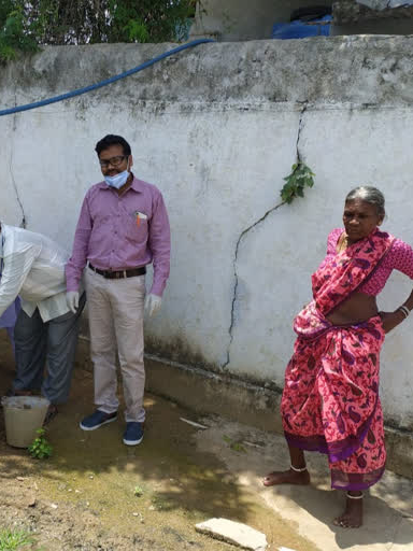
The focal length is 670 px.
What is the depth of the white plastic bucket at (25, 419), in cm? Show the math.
Edges: (25, 395), (25, 448)
Real size ≈ 30.9 cm
Apparent size = 448 − 395 = 53 px
Distance from the camera = focal length × real size / apparent size = 670 × 30.9 / 53 = 390.6 cm
